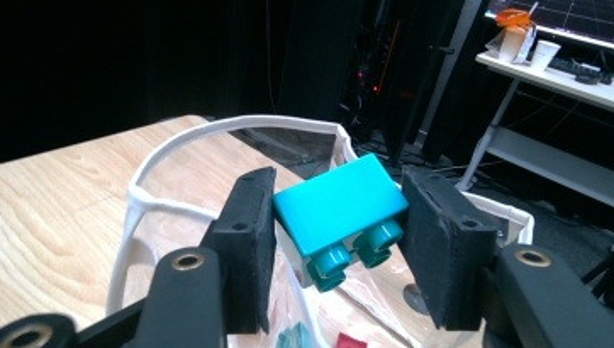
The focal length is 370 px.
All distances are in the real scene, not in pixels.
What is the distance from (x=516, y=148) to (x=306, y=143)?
5.672ft

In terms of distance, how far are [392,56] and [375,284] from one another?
172.1 cm

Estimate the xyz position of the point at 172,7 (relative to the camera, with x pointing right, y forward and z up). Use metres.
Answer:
(-0.514, 1.395, 0.635)

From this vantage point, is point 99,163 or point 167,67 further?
point 167,67

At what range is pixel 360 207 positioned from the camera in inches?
3.75

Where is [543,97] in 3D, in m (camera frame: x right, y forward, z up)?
(1.064, 1.639, 0.344)

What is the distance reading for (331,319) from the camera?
0.404m

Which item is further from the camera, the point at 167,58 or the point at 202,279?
the point at 167,58

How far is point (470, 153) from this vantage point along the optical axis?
1.931 m

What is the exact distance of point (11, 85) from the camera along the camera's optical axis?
1.103m

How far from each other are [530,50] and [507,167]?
0.782 meters

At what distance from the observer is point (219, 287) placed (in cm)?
6.1

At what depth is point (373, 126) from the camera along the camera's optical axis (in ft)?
6.919

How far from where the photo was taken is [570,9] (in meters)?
1.435

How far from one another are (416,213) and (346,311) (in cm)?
35.8

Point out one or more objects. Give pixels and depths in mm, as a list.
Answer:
- turquoise brick (340, 209): 95 mm

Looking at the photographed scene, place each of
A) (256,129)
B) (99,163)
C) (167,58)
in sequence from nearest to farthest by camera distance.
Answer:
1. (256,129)
2. (99,163)
3. (167,58)

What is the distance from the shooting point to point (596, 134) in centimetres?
156.8
